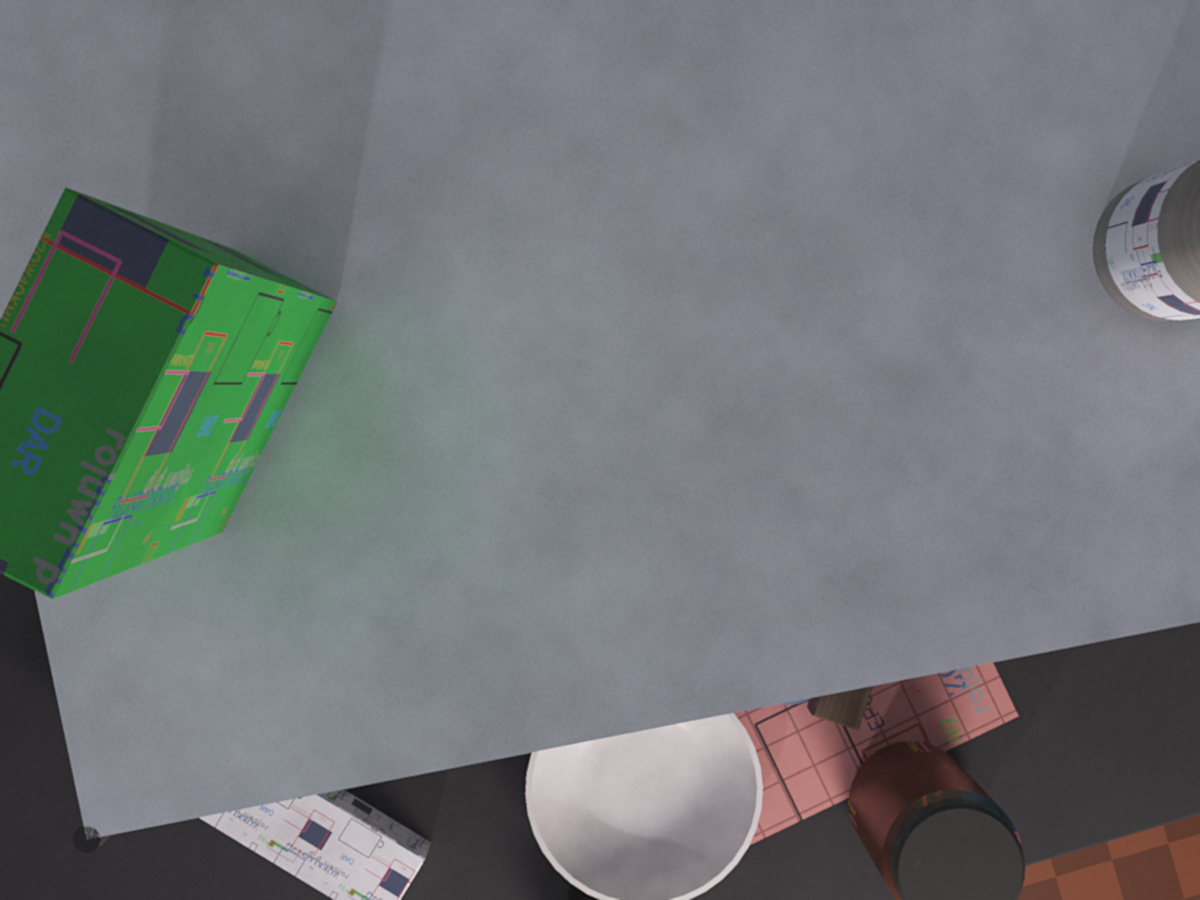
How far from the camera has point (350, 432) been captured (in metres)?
0.579

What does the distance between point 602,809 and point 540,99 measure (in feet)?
1.768

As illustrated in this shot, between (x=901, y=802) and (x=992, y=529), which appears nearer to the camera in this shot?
(x=992, y=529)

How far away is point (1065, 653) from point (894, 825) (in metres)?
0.185

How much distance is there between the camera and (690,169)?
0.575 meters

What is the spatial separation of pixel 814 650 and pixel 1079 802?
0.498 meters

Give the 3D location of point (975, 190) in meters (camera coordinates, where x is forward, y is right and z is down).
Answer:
(0.576, 0.120, -0.083)

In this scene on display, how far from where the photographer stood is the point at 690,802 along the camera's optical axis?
1.012 metres

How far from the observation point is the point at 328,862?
98.1 cm

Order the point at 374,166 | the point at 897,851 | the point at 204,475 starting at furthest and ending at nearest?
the point at 897,851 > the point at 374,166 > the point at 204,475

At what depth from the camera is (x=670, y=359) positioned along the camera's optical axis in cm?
57.8

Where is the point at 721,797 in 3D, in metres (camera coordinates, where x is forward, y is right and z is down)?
(1.006, 0.068, 0.194)

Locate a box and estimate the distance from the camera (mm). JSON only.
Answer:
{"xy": [136, 391], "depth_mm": 397}

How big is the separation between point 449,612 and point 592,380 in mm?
88

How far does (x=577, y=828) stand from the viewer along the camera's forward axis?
100.6 cm

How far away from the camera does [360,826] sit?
981 mm

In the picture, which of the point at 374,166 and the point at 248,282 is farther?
the point at 374,166

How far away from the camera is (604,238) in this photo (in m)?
0.576
